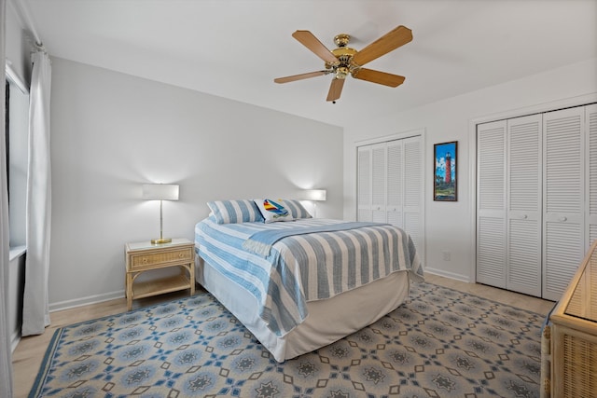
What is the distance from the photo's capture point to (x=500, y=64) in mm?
2684

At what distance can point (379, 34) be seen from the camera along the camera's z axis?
2.18m

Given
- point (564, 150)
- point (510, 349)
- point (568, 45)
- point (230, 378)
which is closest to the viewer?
point (230, 378)

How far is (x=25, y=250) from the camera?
7.16 feet

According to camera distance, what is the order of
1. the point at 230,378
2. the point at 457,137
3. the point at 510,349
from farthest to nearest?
the point at 457,137 → the point at 510,349 → the point at 230,378

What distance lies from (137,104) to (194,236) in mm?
1732

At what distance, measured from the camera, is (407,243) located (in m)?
2.66

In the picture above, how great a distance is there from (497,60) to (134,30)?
11.3 feet

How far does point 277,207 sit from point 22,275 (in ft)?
8.18

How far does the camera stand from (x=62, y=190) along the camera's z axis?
2621 millimetres

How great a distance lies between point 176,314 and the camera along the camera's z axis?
8.18ft

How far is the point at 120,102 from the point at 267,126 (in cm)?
195

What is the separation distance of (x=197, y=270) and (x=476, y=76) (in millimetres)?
4065

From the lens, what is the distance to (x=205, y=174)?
3516 millimetres

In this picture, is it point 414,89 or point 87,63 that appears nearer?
point 87,63

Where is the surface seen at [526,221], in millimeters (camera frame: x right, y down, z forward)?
(2706, 266, 3029)

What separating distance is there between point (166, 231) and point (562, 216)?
4576mm

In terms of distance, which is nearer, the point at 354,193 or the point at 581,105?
the point at 581,105

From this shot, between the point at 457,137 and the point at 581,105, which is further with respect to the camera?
the point at 457,137

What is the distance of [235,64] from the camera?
2711 millimetres

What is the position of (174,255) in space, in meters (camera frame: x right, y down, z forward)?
(-1.36, 0.62, 2.80)

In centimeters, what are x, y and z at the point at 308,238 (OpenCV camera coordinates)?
(8, 31, 201)

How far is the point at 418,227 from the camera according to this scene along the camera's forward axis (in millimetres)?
3996
